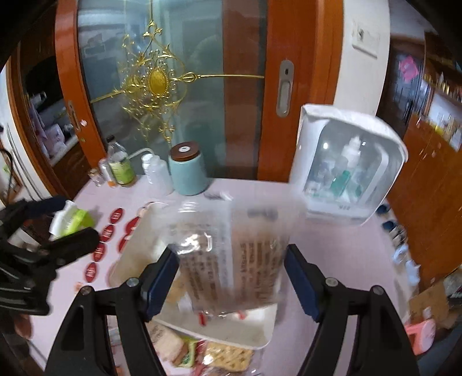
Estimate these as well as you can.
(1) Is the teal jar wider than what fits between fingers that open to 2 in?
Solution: Yes
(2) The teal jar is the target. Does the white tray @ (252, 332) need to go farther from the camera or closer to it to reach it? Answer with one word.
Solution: farther
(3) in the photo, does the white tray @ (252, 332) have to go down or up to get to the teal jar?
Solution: up
